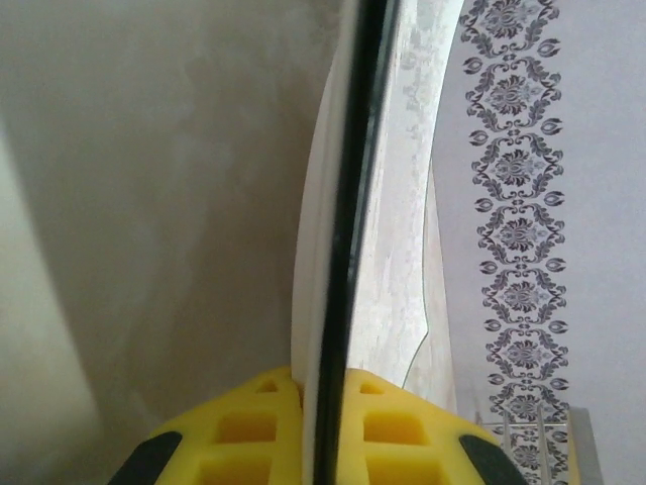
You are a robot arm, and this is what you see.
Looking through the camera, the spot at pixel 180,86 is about 10 centimetres away.
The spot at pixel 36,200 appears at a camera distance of 7 centimetres.
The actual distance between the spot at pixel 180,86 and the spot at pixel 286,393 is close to 8 centimetres.
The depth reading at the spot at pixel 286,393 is 8 centimetres.
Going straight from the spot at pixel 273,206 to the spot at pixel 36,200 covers 7 centimetres.
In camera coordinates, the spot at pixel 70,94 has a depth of 7 centimetres.
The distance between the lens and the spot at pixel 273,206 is 13 centimetres.
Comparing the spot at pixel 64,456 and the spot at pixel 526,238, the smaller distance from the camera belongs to the spot at pixel 64,456.
